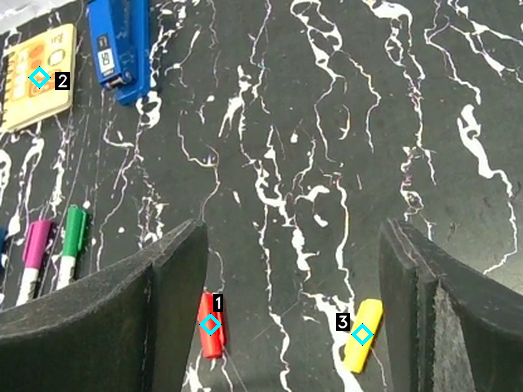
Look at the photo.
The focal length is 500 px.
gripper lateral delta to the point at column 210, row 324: 60 millimetres left
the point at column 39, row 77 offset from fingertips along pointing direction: 301 millimetres
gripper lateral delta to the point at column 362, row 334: 33 millimetres right
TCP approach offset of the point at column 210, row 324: 45 millimetres
